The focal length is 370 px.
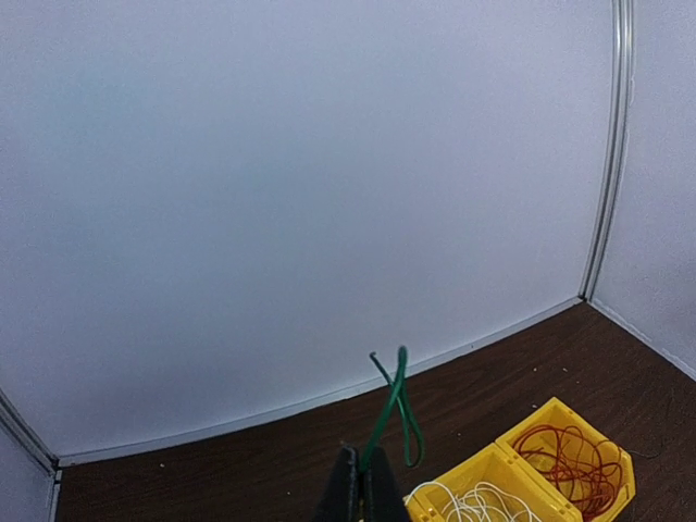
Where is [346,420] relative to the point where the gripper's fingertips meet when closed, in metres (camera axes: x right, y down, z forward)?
(-0.018, 0.173, 0.438)

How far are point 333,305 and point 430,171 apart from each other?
0.765ft

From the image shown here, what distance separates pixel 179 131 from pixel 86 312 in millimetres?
262

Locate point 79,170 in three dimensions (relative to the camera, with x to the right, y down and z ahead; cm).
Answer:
(-31.0, -11.4, 31.9)

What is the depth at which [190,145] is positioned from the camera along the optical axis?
36.2 centimetres

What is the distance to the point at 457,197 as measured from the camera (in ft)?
1.727

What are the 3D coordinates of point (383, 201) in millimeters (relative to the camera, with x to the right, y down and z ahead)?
(35, -94, 484)

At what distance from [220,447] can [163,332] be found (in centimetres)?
19.9

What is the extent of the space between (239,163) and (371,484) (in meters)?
0.389

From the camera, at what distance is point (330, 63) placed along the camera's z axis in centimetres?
37.9

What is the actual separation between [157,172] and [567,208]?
2.282ft

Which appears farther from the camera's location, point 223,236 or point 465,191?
point 465,191

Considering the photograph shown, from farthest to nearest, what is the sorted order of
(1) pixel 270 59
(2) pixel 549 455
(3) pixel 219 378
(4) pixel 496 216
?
(4) pixel 496 216 > (3) pixel 219 378 > (2) pixel 549 455 > (1) pixel 270 59

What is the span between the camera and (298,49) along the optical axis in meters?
0.359

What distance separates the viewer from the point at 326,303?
51.9 centimetres

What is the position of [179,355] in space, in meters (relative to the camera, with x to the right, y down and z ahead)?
(-0.248, 0.116, 0.464)

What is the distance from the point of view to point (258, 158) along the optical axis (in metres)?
0.398

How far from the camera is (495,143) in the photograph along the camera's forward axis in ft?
1.674

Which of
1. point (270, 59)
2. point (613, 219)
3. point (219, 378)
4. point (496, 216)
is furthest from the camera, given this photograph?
point (613, 219)

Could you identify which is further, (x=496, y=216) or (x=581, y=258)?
(x=581, y=258)

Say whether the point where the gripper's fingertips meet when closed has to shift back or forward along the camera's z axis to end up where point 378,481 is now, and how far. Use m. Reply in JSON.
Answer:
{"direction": "back", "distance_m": 0.020}

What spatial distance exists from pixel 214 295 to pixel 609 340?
28.43 inches

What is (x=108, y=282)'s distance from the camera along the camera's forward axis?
38.4 centimetres

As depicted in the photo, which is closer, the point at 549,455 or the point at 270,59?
the point at 270,59

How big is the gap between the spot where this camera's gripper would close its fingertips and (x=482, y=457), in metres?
0.352

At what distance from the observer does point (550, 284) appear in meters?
0.713

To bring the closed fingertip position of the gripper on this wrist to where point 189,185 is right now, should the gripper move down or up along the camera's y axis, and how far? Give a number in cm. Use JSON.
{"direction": "up", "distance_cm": 15.2}
